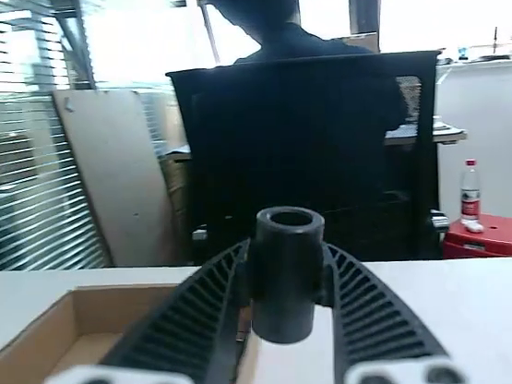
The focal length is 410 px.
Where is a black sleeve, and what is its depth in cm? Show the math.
Location: (288, 275)
Edges: (285, 206), (285, 343)
Apparent size = 343 - 206 = 137 px
Actual size ~ 4.1 cm
Depth = focal length * actual size / apparent size = 410 * 4.1 / 137 = 12.3 cm
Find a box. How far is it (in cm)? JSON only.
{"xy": [55, 336], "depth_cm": 29.3}
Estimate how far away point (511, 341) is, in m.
0.273
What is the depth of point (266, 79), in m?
0.664
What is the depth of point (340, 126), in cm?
69.4
